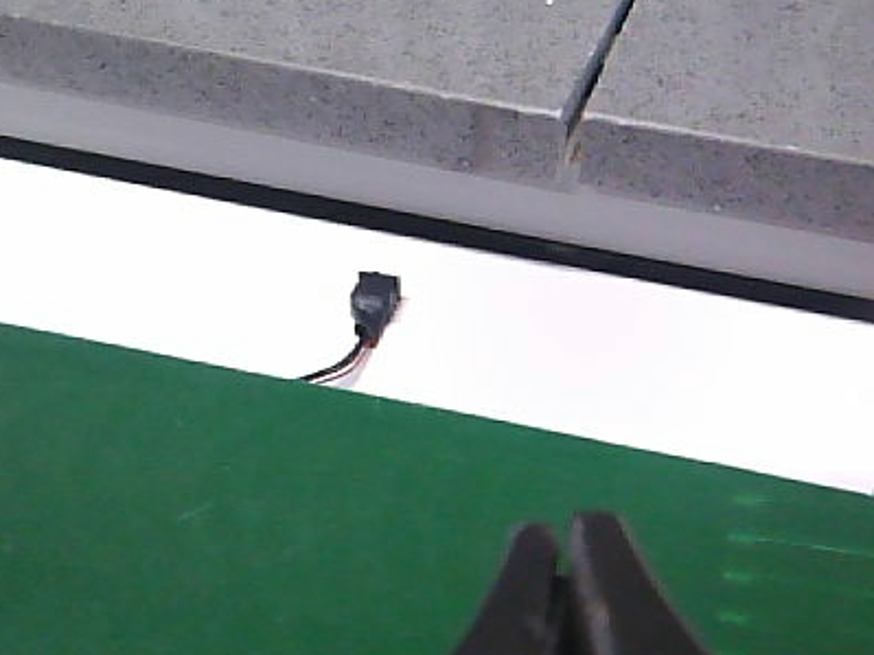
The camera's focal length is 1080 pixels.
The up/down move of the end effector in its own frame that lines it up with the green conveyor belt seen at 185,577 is 12.0 centimetres down.
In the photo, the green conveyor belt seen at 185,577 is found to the left of the gripper.
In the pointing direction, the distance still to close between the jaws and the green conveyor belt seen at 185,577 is 18.1 centimetres.
